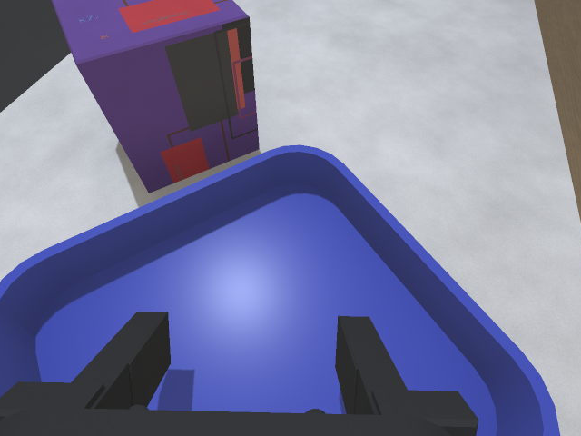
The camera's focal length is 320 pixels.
Along the camera's viewing axis, the box seen at <168, 80> is 14.4 cm out.
Between the tray seen at <258, 301> and point <161, 35>, the one more in the foreground is point <161, 35>.
Measured from the camera, point <446, 239> is 17.9 cm away.
Taking depth into account, the tray seen at <258, 301> and the box seen at <168, 80> are 10.9 cm apart.
